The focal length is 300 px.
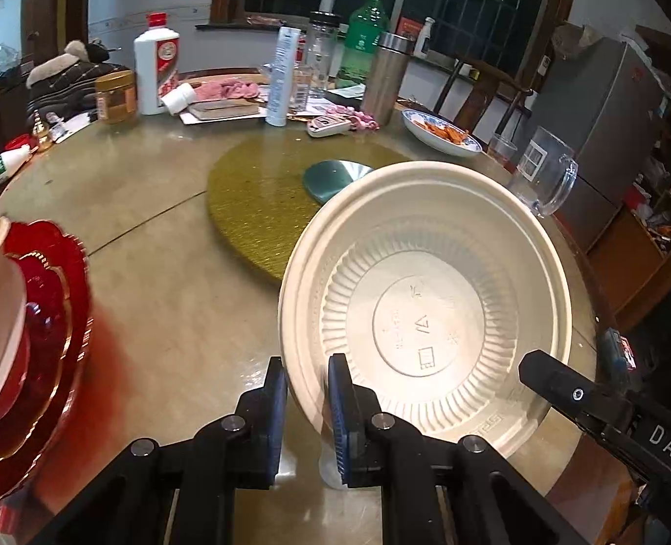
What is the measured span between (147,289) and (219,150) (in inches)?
9.61

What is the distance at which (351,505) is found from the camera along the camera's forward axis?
153 millimetres

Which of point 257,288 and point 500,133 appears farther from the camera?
point 500,133

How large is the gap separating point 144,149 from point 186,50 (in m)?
1.40

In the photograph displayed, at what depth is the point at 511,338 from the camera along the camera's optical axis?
150 mm

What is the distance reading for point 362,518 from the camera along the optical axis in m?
0.15

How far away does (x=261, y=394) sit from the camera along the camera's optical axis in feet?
0.29

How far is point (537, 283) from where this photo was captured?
0.458ft

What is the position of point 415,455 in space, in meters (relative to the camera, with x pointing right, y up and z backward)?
(0.021, -0.045, -0.063)

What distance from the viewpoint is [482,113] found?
116.9cm

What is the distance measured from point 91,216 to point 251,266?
204 millimetres

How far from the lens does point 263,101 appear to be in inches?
19.22

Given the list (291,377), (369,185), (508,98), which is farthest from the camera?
(508,98)

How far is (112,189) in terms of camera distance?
281 millimetres

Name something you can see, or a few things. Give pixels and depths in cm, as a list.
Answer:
- desk (184, 284): 23.1 cm

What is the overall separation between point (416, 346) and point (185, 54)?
1.80 metres

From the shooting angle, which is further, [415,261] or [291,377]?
[415,261]

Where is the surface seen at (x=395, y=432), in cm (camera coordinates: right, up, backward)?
(1.7, -4.3, -7.2)
